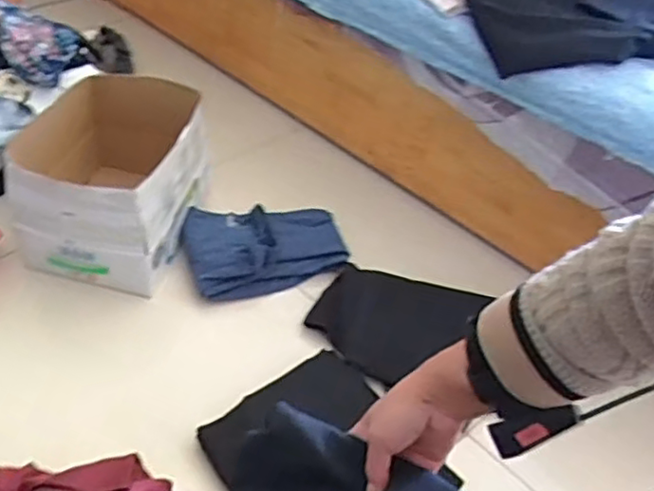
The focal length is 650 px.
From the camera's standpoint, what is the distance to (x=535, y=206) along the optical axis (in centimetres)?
125.8

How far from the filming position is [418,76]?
1272 mm

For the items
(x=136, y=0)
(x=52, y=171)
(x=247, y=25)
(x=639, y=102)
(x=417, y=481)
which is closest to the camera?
(x=417, y=481)

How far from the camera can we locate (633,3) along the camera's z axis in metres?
1.10

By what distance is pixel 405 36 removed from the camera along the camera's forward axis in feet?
4.12

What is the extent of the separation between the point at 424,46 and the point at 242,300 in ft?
1.91

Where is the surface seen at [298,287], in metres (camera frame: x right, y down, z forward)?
(-0.056, 0.081, 1.243)

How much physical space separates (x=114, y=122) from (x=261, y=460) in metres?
0.91

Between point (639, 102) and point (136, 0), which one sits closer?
point (639, 102)

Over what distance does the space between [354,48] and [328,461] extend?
1.02m

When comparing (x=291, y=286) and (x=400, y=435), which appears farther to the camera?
(x=291, y=286)

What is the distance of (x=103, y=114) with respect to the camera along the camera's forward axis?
1301 millimetres

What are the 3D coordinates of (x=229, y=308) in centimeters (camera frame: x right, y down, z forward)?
(-18.4, 11.8, 120.1)

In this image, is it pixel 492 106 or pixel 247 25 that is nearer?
pixel 492 106

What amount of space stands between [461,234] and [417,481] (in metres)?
0.87

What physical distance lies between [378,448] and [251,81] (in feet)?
4.48

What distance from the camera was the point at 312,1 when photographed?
1.40 m

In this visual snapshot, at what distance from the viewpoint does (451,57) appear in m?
1.19

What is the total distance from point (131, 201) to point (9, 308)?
32.6 cm

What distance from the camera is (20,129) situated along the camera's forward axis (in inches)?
49.22

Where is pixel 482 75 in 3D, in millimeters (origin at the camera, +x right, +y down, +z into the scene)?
(262, -289, 1144)

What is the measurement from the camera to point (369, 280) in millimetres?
1237

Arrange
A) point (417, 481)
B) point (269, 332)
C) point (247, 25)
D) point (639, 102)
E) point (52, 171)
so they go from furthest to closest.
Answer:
point (247, 25) > point (52, 171) > point (269, 332) > point (639, 102) > point (417, 481)
